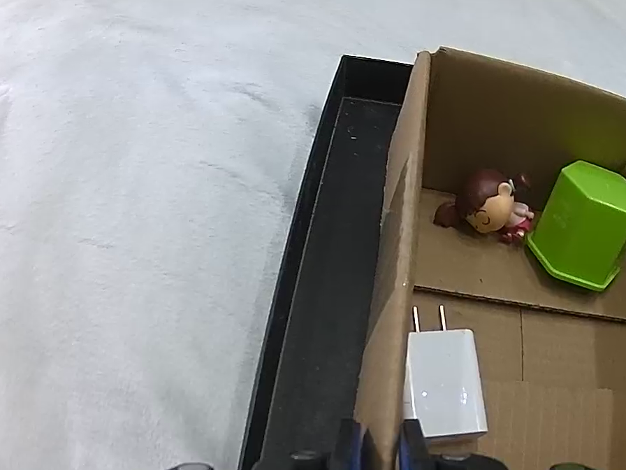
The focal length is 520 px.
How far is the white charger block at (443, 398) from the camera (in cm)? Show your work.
Actual span ≈ 4.4 cm
Opposite edges: (438, 330), (446, 438)
Span in pixels = √((446 − 438)² + (438 − 330)²) = 108 px
Distance from the camera = focal length × actual span ÷ span in pixels = 520 × 4.4 ÷ 108 = 21.2 cm
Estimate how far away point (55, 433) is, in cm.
20.5
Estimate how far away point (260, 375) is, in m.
0.205
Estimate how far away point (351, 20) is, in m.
0.378
